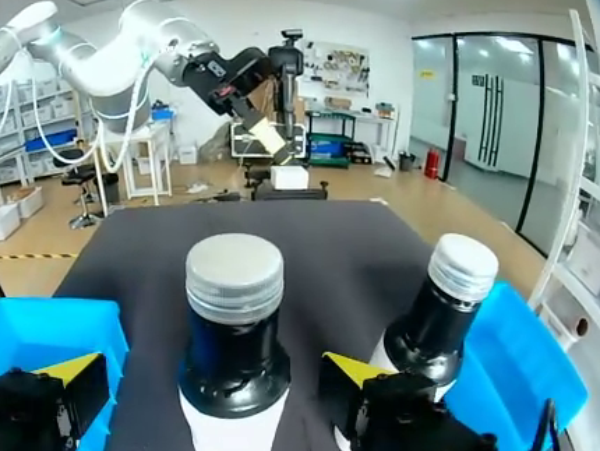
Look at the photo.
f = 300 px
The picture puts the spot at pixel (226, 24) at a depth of 11 feet.
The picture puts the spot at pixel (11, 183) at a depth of 9 feet.
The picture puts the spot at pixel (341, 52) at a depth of 13 feet.
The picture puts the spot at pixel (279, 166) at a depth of 8 feet.
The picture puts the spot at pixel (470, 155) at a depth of 12 feet.
